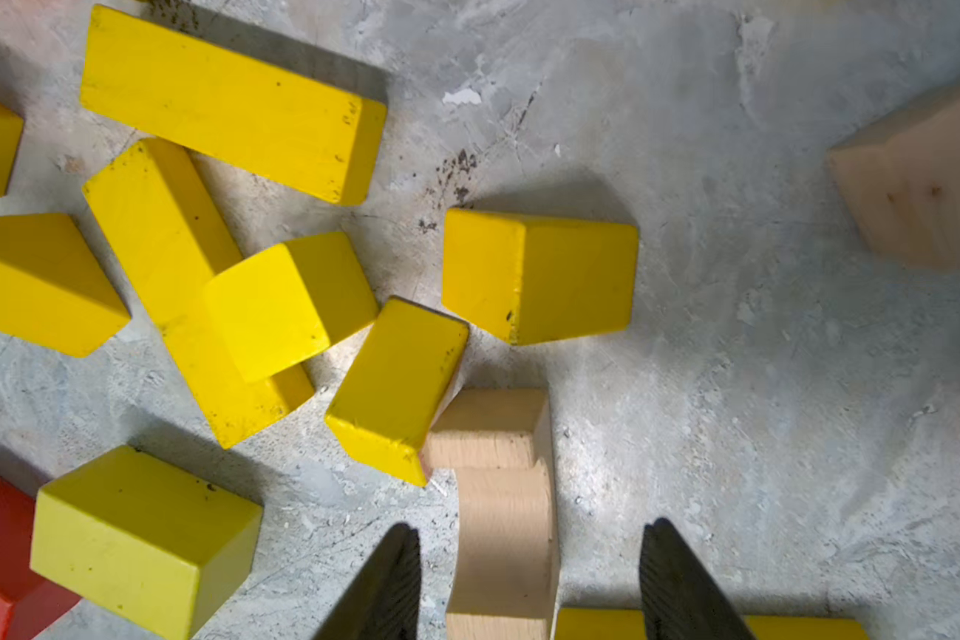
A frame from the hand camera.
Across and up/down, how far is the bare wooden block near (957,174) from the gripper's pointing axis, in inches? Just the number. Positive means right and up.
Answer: 3.6, 2.2
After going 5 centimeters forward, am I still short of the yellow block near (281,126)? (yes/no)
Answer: yes
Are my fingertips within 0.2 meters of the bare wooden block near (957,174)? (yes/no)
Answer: yes
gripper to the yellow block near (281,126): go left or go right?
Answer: left
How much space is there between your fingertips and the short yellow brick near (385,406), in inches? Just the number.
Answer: 2.4
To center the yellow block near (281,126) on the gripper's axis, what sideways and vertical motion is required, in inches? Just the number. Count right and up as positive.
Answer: -2.7, 2.3
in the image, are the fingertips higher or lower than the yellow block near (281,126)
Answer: lower
